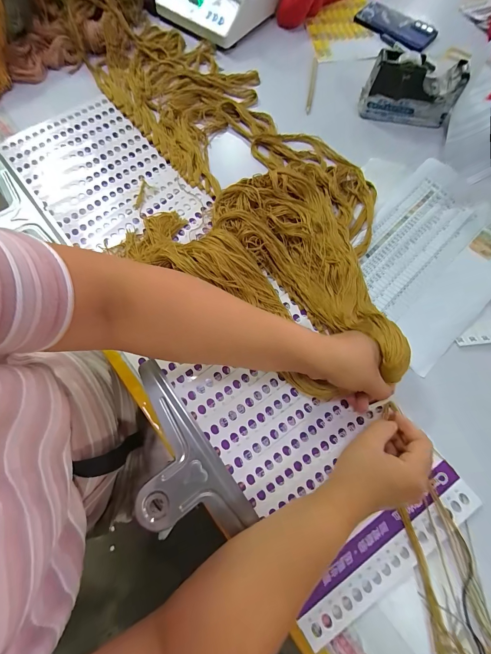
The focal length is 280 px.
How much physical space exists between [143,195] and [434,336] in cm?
47.9

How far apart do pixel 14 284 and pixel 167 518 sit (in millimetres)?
282

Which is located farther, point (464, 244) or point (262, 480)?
point (464, 244)

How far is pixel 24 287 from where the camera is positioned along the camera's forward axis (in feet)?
0.593

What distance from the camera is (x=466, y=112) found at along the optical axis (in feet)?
1.609

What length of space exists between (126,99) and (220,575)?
71.7cm

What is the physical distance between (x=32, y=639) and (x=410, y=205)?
0.644 m

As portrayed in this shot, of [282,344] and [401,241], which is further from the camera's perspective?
[401,241]

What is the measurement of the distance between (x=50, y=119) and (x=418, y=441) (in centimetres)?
73.8

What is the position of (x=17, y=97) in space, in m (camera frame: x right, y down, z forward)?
(-0.424, -0.426, 0.511)

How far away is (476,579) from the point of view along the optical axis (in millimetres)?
306

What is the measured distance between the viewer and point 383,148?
54.7 centimetres

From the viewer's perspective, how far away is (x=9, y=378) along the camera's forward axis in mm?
201

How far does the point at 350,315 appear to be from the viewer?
1.176 feet

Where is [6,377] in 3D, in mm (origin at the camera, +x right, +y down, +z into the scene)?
(-172, 37, 199)

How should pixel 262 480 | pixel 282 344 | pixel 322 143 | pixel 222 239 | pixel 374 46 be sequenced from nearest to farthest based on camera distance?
pixel 282 344 → pixel 262 480 → pixel 222 239 → pixel 322 143 → pixel 374 46

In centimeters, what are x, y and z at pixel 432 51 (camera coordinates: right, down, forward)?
(37.5, -55.1, 55.2)

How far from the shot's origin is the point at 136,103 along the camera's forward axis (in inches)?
19.43

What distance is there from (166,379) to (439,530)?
1.189ft

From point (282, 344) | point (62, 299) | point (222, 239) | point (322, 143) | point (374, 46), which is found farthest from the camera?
point (374, 46)

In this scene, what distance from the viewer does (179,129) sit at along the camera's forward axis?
47.9 cm

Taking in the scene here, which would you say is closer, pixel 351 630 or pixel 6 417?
pixel 6 417

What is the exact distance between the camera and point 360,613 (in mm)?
289
